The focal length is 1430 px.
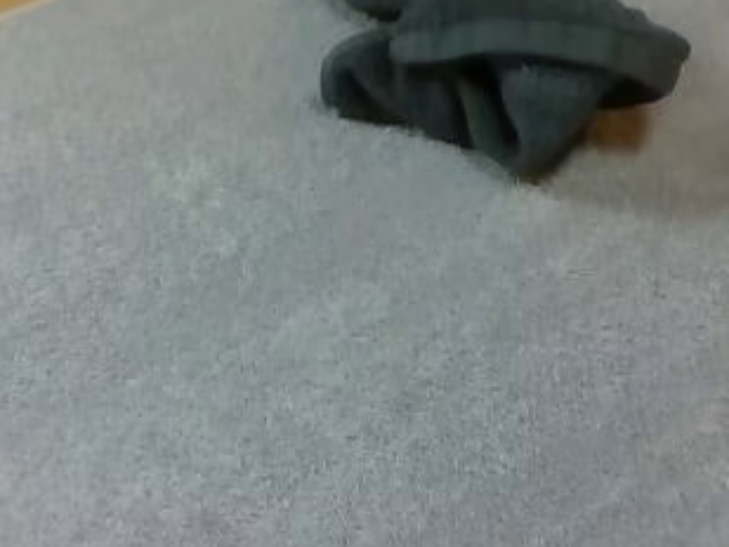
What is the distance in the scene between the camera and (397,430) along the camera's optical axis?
1.343 ft

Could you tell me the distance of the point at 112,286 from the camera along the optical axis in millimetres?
451

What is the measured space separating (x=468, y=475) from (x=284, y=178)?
0.446ft

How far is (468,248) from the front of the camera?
460 millimetres

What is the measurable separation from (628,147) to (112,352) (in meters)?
0.188

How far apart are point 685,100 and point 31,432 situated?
252 mm

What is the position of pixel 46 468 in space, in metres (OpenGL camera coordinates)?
(-0.087, -0.054, -0.405)

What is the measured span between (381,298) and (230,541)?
9.6 cm

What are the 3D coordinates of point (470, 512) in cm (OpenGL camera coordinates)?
(2.9, -6.5, -38.7)

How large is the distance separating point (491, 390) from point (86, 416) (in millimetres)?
116

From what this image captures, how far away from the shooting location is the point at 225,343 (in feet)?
1.427

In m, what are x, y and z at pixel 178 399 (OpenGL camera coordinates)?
(-0.054, -0.037, -0.421)

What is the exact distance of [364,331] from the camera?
1.432ft

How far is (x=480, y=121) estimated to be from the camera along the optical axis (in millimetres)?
483

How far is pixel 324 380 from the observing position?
0.424 metres

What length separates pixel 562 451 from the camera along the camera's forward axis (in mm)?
400

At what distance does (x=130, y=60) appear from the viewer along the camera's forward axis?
20.76 inches

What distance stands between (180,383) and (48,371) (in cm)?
3.9
